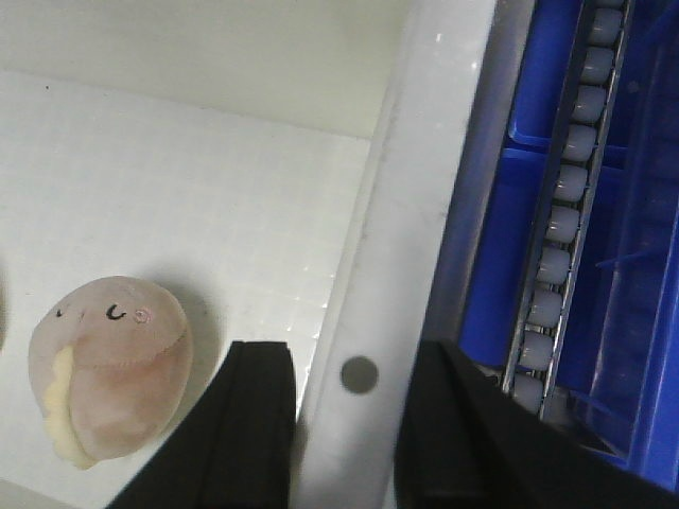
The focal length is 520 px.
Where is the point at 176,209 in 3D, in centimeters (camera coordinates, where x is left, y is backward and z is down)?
(10.8, -34.9, -1.9)

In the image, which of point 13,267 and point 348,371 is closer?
point 348,371

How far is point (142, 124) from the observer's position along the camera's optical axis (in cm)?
36.4

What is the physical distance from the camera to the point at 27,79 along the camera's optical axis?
0.38 metres

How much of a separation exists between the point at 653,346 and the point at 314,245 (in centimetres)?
18.9

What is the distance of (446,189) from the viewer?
0.11m

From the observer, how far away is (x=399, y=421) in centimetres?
9.8

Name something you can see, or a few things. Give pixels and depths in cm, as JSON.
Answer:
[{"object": "pink-brown ball", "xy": [111, 366], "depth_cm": 24.9}]

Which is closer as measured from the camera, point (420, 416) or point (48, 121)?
point (420, 416)

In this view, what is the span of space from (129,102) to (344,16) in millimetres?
228

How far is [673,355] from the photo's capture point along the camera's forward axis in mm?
247

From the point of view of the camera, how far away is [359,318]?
0.10 meters

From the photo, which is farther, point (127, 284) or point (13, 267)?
point (13, 267)

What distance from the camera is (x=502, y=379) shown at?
0.41 meters

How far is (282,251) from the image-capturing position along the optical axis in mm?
334

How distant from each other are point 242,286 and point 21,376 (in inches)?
5.95

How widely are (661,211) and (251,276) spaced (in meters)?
0.28

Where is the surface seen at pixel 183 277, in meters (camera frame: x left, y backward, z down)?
(0.101, -0.339, 0.025)
